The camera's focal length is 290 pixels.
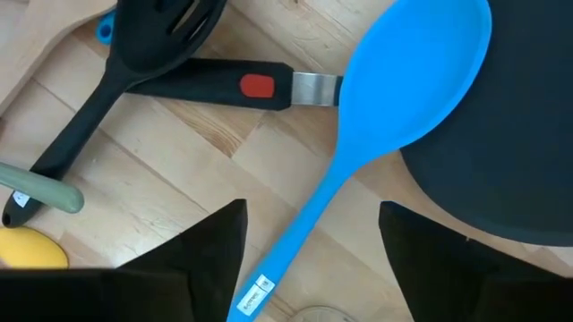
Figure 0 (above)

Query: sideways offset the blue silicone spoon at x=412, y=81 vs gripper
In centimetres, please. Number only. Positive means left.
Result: -5.1
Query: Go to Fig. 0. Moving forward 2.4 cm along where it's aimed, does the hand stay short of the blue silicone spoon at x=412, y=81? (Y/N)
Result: Y
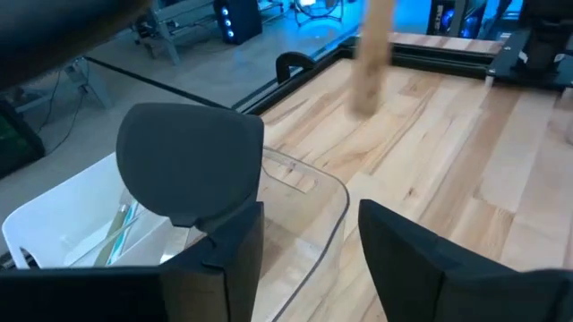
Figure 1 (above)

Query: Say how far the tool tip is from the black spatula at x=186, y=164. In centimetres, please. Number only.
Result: 18.5
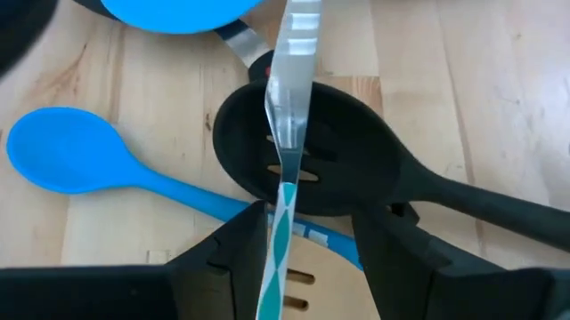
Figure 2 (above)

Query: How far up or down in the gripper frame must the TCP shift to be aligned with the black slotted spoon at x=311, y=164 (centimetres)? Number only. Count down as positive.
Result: -0.8
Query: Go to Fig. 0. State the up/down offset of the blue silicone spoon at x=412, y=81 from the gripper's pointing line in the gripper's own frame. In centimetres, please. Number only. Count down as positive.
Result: -4.3
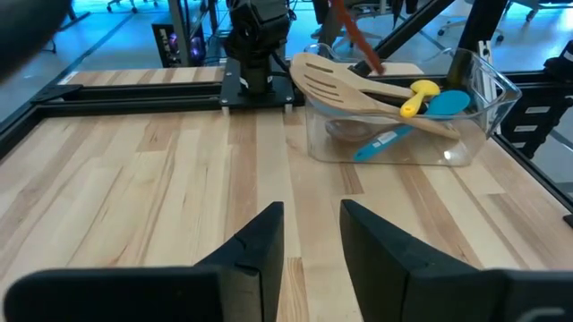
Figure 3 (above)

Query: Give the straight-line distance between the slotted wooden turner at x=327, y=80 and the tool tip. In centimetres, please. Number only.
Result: 24.5
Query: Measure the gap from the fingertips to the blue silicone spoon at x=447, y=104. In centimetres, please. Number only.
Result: 40.0
